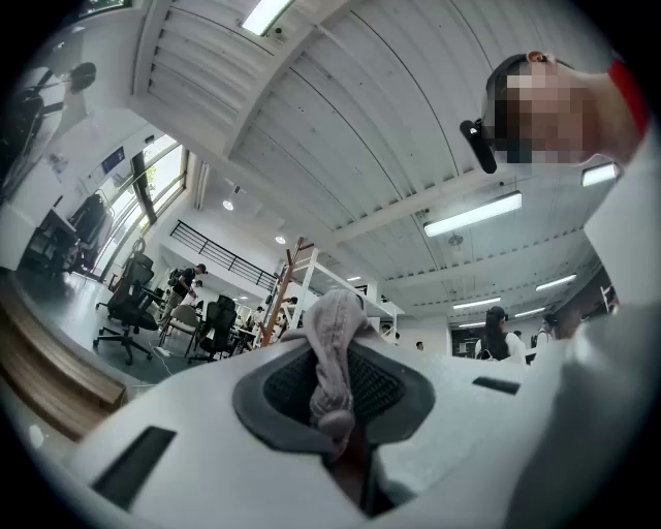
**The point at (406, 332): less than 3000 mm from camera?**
No.

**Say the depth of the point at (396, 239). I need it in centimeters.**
242.8

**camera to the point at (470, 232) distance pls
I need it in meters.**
1.897

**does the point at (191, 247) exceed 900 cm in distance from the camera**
No.

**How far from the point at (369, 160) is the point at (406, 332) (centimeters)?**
640.1

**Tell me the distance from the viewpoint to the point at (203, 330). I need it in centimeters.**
176.9

